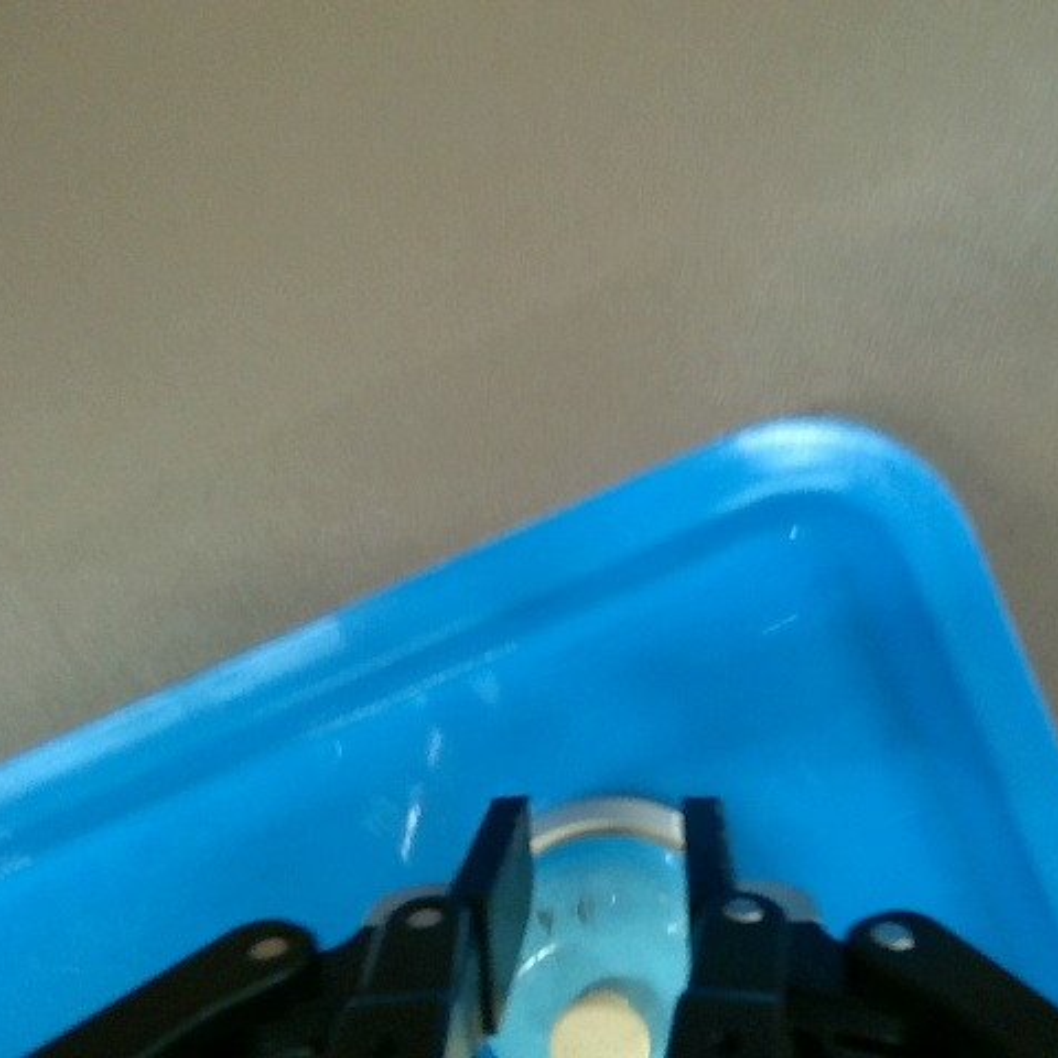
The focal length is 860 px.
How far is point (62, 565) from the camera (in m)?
0.204
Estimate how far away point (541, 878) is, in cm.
17.9
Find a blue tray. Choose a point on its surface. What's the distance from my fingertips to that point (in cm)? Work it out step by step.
Where the fingertips would meet: at (603, 842), depth ≈ 16.4 cm
Blue tray: at (765, 627), depth ≈ 20.1 cm
Ahead = object depth - fingertip depth = 20.1 - 16.4 = 3.7 cm
Right of the fingertips ≈ 3.6 cm
Down from the fingertips ≈ -3.7 cm
Straight-line distance = sqrt(ahead^2 + right^2 + down^2) = sqrt(3.7^2 + 3.6^2 + (-3.7)^2) = 6.4 cm
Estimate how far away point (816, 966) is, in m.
0.111
